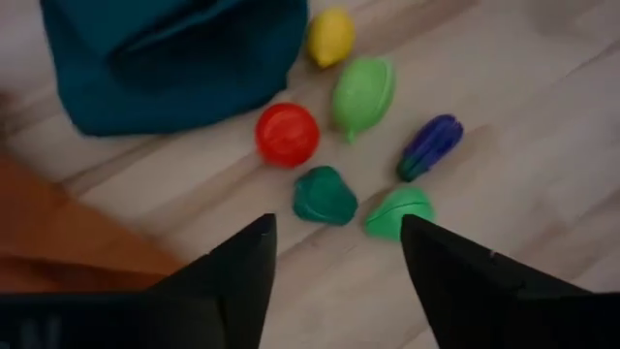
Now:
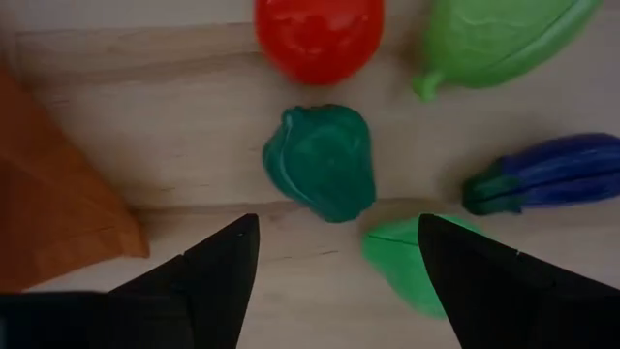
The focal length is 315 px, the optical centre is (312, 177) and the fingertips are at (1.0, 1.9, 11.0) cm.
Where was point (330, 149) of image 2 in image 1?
[324, 188]
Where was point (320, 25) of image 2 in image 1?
[289, 140]
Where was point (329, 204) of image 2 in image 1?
[339, 214]
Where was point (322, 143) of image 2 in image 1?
[319, 188]
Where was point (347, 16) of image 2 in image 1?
[299, 131]
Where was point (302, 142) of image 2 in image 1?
[310, 192]
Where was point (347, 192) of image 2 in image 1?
[344, 204]
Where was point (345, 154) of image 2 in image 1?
[332, 187]
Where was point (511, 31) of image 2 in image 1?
[369, 94]
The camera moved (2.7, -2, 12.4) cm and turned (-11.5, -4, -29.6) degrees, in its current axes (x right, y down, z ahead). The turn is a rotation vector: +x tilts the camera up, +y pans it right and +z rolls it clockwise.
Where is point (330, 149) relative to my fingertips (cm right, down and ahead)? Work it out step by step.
Same point in image 1: (324, 188)
Lens distortion: small
Corrected for the turn = (324, 188) rotated by (11.5, 4, 29.6) degrees = (355, 137)
Parallax in x = 355 - 330 = 25 px
Pixels from centre = 355 - 312 = 43 px
Depth = (focal length · move right - pixels from centre · move ahead) / parallax = (315 · 2.7 - 43 · 12.4) / 25 = (850.5 - 533.2) / 25 = 317.3 / 25 = 12.7 cm
Right of the camera = (x - centre x) · depth / focal length = (330 - 312) · 12.7 / 315 = 0.7 cm
Down from the camera = (y - centre y) · depth / focal length = (149 - 177) · 12.7 / 315 = -1.1 cm
From the fingertips = (right, down, depth) - fingertips = (0.7, -1.1, 12.7) - (1.0, 1.9, 11.0) = (-0.3, -3.0, 1.7) cm
Between the fingers? no
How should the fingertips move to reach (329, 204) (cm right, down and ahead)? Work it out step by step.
Same point in image 1: (339, 214)
Lens distortion: small
Corrected for the turn = (339, 214) rotated by (11.5, 4, 29.6) degrees = (354, 167)
Parallax in y = 167 - 204 = -37 px
Pixels from centre = 167 - 177 = -10 px
Depth = (focal length · move down - pixels from centre · move ahead) / parallax = (315 · (-2) - (-10) · 12.4) / (-37) = (-630 - (-124)) / (-37) = -506 / (-37) = 13.7 cm
Right of the camera = (x - centre x) · depth / focal length = (329 - 312) · 13.7 / 315 = 0.7 cm
Down from the camera = (y - centre y) · depth / focal length = (204 - 177) · 13.7 / 315 = 1.2 cm
From the fingertips = (right, down, depth) - fingertips = (0.7, 1.2, 13.7) - (1.0, 1.9, 11.0) = (-0.3, -0.7, 2.7) cm
Between the fingers? no
